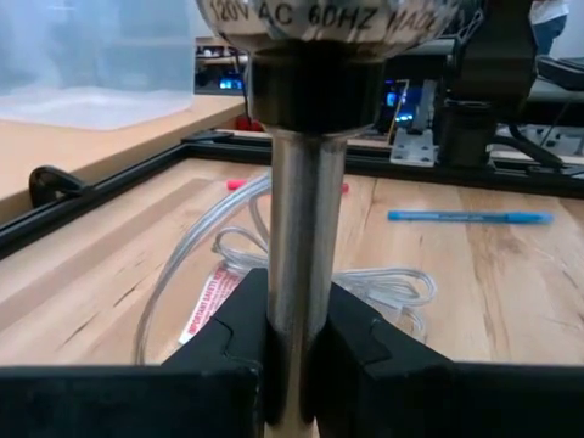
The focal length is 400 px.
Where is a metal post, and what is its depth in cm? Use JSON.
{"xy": [309, 156], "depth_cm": 6.2}
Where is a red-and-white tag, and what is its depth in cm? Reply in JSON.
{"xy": [222, 281], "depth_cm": 28.3}
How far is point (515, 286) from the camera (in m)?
0.283
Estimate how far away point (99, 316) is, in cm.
26.2
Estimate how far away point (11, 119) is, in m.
0.744
